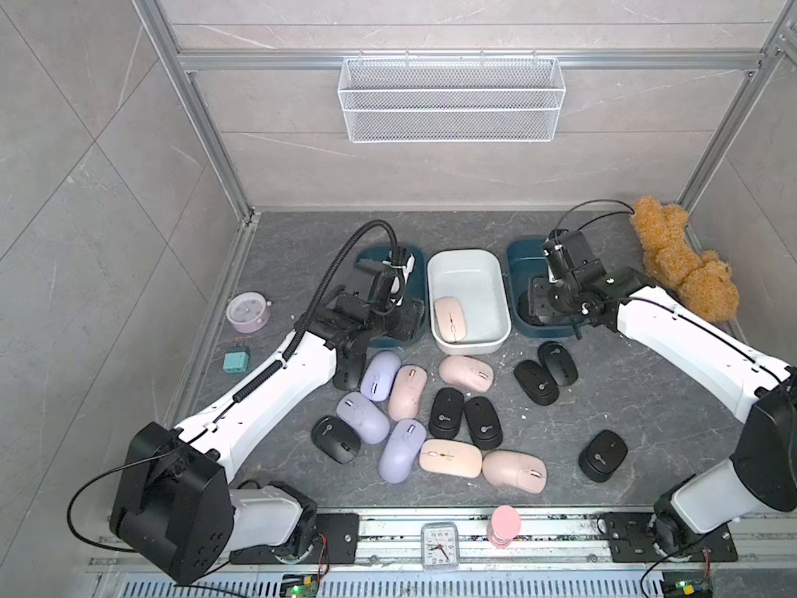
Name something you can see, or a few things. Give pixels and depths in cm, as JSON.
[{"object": "pink mouse", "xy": [477, 376], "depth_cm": 90.6}, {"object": "white storage box", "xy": [475, 277], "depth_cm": 108.8}, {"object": "purple mouse", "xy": [373, 427], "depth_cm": 85.4}, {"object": "black mouse", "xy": [603, 453], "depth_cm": 82.1}, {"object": "pink mouse", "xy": [527, 474], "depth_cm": 79.0}, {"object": "black mouse", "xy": [448, 403], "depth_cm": 87.7}]
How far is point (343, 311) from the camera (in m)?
0.639
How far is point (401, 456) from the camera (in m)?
0.815
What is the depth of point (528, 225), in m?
1.201
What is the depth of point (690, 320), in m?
0.533
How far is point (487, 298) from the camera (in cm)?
105.9
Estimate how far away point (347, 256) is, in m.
0.604
